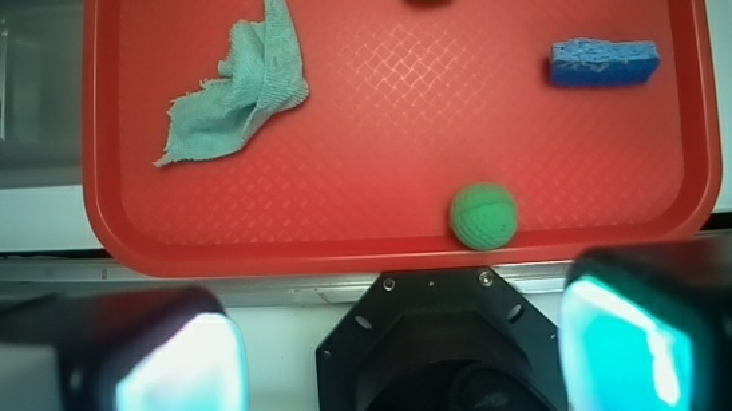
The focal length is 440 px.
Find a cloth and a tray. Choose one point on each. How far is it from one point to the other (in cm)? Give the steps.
Cloth: pixel (242, 91), depth ≈ 26.5 cm
Tray: pixel (402, 137), depth ≈ 29.0 cm
Gap across the image ≈ 9.9 cm
Depth gap = 29.0 - 26.5 = 2.5 cm
Straight-line distance = sqrt(gap across the image^2 + depth gap^2) = sqrt(9.9^2 + 2.5^2) = 10.2 cm
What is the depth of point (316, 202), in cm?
28.7
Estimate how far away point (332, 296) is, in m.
0.292
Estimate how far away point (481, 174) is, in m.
0.290
